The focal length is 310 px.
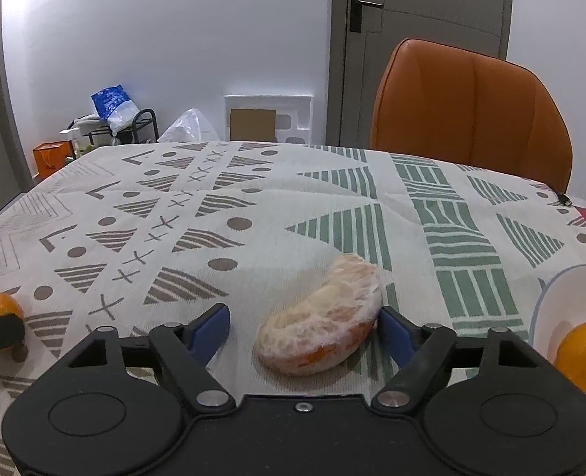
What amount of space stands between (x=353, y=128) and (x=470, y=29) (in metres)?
0.836

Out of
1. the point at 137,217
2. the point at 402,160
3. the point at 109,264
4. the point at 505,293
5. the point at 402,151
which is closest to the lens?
the point at 505,293

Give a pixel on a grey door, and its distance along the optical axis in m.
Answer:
(439,15), 1.048 m

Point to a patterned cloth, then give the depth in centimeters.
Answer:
[279, 211], 24.2 centimeters

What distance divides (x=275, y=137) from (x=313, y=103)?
264 mm

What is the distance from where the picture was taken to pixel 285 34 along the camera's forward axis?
4.136 feet

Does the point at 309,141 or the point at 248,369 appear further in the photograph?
the point at 309,141

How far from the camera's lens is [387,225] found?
228 millimetres

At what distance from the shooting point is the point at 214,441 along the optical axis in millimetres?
45

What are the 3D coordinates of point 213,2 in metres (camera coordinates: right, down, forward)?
(-0.415, -1.194, 1.186)

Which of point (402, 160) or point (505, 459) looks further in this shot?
point (402, 160)

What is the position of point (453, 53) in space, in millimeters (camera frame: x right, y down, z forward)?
(330, -386, 491)

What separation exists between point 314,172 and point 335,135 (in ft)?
4.380

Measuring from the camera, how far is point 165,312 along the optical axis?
0.159 m

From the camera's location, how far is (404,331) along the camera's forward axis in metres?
0.104

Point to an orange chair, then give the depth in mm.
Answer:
(473, 112), 521 mm

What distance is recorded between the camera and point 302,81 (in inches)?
54.97

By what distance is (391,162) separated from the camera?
32.4cm

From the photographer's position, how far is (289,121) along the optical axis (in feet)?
4.961

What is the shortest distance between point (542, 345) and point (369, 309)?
90 mm

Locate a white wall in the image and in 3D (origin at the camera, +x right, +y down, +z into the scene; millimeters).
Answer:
(171,38), at (-671, -1080, 1323)
